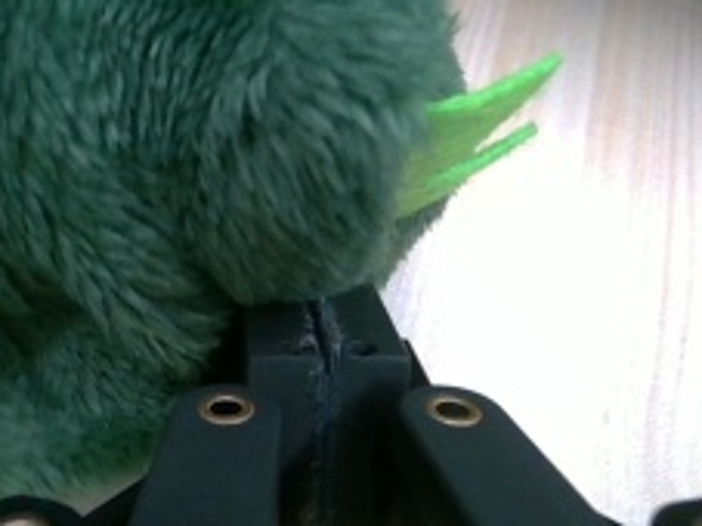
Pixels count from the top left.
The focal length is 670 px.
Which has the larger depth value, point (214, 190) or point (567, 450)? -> Point (567, 450).
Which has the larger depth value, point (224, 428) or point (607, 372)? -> Point (607, 372).
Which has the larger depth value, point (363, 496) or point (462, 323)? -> Point (462, 323).
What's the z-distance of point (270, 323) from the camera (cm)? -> 8.5 centimetres.
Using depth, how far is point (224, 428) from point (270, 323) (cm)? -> 2.0 centimetres.
